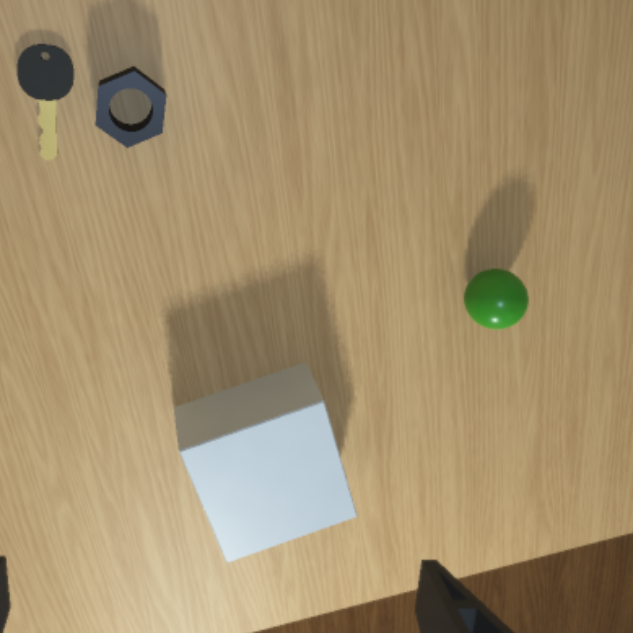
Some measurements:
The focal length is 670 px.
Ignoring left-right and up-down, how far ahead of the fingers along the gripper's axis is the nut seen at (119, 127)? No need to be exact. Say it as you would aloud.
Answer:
Twenty-two centimetres.
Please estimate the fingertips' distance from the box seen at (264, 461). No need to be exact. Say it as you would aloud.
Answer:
Twenty-six centimetres.
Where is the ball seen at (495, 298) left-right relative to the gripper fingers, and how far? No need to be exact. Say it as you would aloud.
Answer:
Fifteen centimetres to the right.
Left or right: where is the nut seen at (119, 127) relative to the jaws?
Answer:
Left.
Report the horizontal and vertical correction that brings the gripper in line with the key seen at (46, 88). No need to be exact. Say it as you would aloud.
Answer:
Eight centimetres to the left, eight centimetres up.
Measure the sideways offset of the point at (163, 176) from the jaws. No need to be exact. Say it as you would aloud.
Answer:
Three centimetres to the left.
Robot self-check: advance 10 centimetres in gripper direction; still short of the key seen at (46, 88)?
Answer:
Yes.
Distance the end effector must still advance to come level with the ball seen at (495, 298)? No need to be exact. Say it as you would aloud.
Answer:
Twenty-four centimetres.
